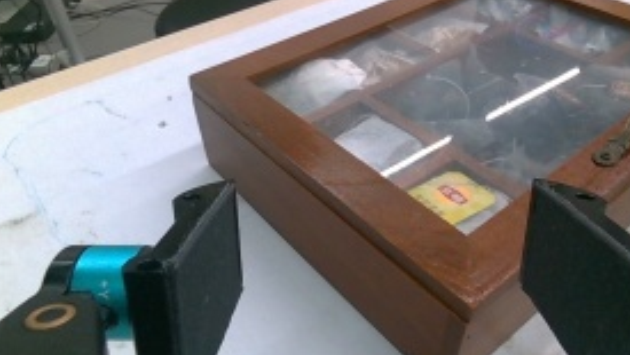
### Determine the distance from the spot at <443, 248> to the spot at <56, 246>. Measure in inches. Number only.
8.1

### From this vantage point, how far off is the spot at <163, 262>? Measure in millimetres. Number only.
76

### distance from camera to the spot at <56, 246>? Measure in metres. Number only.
0.268

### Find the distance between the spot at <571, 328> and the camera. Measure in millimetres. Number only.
88

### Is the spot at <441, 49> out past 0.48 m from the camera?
no

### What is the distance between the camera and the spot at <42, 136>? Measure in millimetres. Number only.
347

